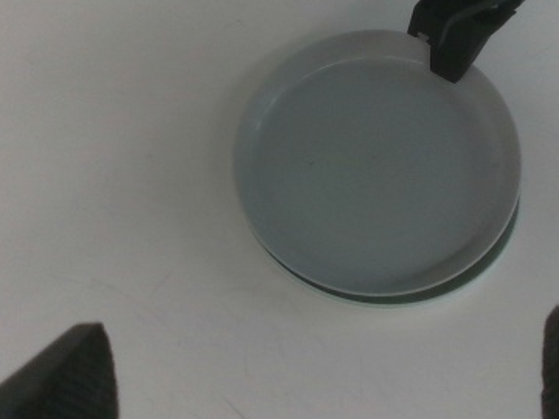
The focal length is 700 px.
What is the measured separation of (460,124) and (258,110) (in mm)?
140

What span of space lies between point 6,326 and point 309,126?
23.0cm

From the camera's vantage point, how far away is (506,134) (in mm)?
456

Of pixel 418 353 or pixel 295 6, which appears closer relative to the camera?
pixel 418 353

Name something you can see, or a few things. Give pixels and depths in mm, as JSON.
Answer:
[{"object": "bowls", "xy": [378, 163], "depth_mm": 469}, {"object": "pale mint green bowl", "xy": [499, 238], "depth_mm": 418}]

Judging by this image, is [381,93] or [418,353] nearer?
[418,353]

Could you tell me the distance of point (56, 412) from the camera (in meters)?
0.10

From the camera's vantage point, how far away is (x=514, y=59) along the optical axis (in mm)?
521

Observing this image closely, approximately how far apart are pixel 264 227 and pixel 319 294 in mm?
54

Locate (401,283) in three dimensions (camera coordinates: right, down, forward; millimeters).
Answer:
(73, 44, 419)

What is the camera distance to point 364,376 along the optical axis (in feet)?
1.31

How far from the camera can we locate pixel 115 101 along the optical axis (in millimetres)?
519

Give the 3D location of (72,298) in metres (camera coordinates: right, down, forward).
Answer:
(-0.124, 0.054, 0.434)

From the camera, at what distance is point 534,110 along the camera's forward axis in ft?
1.62

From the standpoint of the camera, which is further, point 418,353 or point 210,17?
point 210,17

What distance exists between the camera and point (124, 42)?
552mm

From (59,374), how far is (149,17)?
1.655ft

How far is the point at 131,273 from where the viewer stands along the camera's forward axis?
0.44 m
